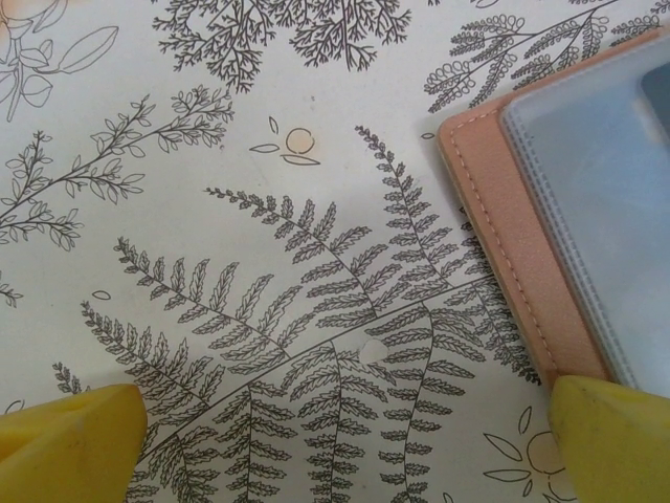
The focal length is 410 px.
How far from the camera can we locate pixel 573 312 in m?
0.094

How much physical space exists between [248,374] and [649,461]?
0.275 feet

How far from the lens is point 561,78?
0.319ft

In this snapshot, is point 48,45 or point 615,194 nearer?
point 615,194

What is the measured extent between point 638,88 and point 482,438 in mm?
91

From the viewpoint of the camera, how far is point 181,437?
0.106 m

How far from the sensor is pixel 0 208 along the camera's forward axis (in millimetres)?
115

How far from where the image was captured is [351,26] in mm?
110

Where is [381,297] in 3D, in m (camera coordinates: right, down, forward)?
(0.011, 0.011, 0.104)

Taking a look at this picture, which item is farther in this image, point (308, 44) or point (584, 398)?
point (308, 44)

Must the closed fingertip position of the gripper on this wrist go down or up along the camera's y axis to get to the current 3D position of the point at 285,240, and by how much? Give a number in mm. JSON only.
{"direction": "up", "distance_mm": 37}

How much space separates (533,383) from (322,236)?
0.064 m

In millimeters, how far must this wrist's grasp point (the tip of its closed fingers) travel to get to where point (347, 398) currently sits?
10

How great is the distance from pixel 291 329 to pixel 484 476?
2.34 inches

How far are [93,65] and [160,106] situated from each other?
2.4cm

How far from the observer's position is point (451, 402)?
0.101 meters

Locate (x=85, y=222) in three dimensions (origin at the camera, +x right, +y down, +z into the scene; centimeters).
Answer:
(-7.0, -0.8, 11.2)

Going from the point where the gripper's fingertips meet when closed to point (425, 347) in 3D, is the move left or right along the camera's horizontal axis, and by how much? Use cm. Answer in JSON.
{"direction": "right", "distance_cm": 2.0}

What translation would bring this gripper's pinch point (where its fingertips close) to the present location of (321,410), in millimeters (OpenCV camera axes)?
(-6, 6, 10)

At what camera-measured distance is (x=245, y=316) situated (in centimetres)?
10.7

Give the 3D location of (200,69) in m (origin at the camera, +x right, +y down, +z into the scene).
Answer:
(-0.038, -0.051, 0.113)

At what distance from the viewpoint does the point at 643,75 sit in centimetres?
9.4

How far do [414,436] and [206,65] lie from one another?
113mm

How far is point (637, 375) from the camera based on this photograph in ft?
0.300
